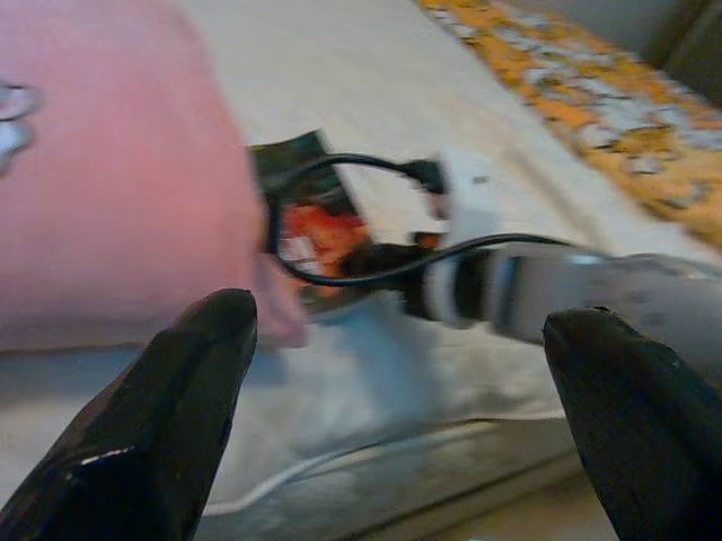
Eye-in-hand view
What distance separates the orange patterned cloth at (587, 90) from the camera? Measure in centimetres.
96.6 centimetres, roughly.
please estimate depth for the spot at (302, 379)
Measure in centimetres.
The camera is 31.8 centimetres from the spot at (302, 379).
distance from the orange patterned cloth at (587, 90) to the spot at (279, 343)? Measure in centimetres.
Close to 96.5 centimetres.
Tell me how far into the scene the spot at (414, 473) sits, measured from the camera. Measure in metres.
0.433 metres from the camera.
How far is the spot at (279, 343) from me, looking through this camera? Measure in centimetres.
27.4 centimetres, roughly.
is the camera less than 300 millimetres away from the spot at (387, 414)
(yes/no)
no
